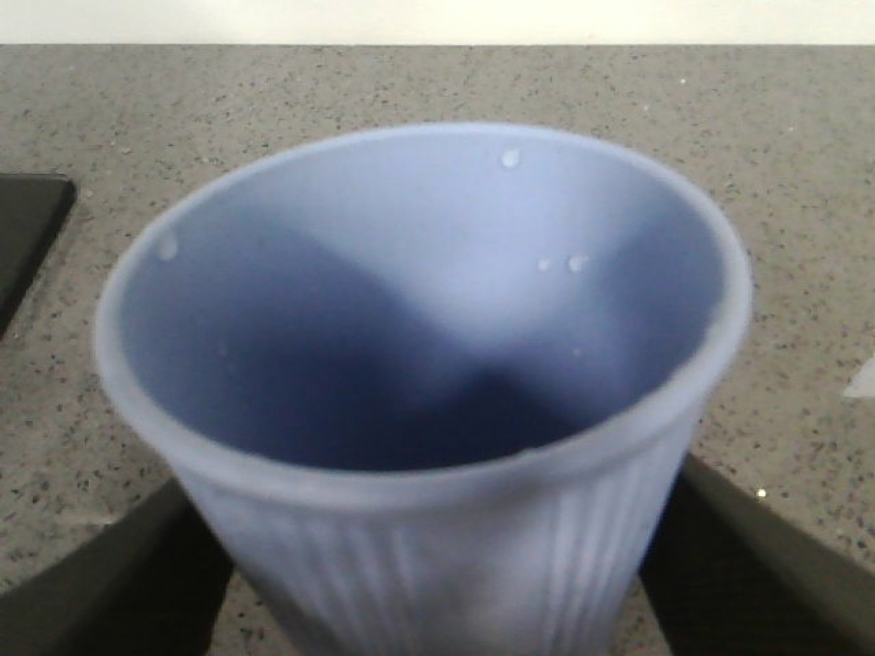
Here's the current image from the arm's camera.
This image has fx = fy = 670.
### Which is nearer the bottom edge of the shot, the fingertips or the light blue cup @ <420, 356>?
The fingertips are closer to the bottom edge than the light blue cup @ <420, 356>.

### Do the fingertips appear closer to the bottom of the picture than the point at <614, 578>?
No.

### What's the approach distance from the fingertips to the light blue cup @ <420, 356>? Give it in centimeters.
For the fingertips to be even with the light blue cup @ <420, 356>, the arm must advance 2.1 cm.

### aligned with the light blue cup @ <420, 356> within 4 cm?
Yes.

